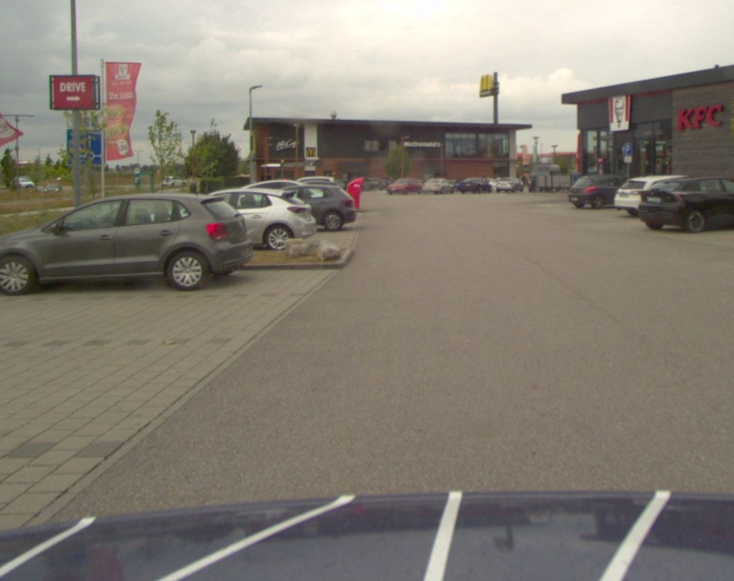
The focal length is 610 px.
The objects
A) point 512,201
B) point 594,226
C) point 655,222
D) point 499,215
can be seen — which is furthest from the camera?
point 512,201

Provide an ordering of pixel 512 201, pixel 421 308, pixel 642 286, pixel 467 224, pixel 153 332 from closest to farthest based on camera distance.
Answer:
pixel 153 332 → pixel 421 308 → pixel 642 286 → pixel 467 224 → pixel 512 201

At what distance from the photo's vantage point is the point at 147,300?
387 inches

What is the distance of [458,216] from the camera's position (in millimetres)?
24685

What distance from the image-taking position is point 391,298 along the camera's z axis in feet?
29.8

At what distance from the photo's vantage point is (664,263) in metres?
10.8

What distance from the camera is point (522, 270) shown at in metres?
10.8

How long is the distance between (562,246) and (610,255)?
1732mm

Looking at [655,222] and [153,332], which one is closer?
[153,332]

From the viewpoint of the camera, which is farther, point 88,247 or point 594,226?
point 594,226

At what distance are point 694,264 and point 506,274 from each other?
3.56 meters

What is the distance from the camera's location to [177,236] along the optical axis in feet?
31.1

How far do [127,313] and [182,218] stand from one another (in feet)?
5.11

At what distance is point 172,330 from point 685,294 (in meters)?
6.61

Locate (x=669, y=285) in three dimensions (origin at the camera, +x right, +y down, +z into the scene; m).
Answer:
(4.58, -0.06, 8.75)

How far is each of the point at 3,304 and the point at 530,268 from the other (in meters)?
8.20

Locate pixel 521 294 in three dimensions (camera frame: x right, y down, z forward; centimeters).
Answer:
(227, 6, 868)

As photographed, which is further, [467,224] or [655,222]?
[467,224]

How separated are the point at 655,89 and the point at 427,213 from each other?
45.2 feet

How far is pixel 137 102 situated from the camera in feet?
83.3

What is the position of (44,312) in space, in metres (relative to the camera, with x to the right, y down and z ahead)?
(-4.23, 0.20, 9.22)

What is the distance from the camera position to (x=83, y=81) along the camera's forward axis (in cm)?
1211

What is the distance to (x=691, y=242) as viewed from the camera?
13.8 metres
